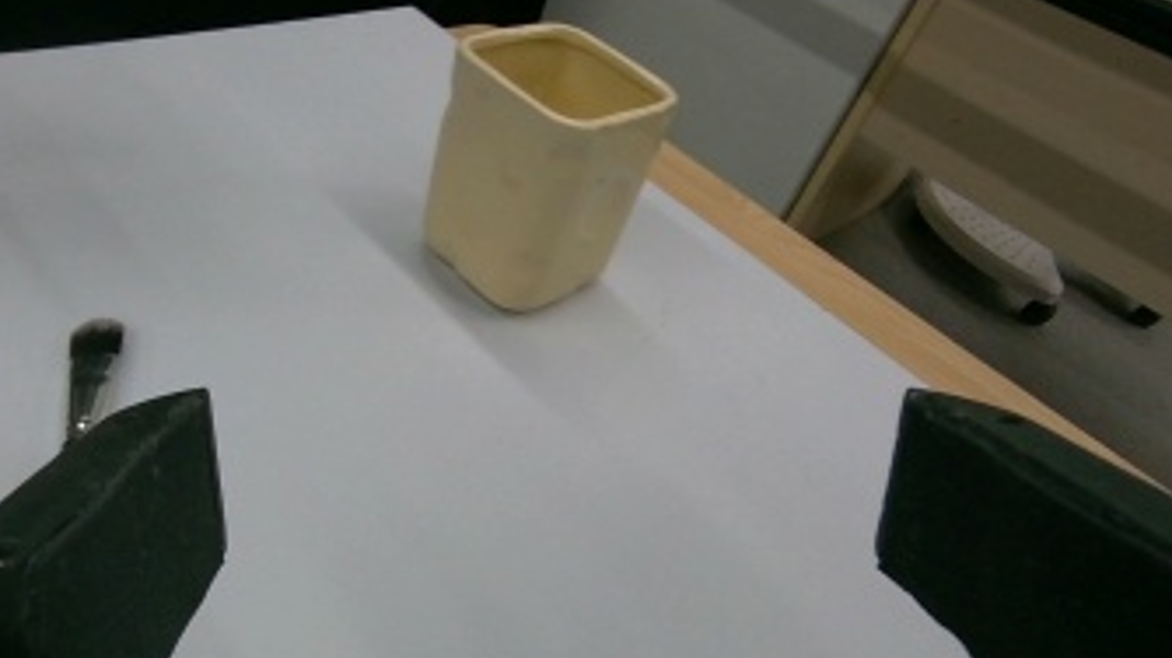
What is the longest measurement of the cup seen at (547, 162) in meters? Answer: 0.140
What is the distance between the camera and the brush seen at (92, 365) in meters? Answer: 0.298
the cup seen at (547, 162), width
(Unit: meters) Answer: 0.099
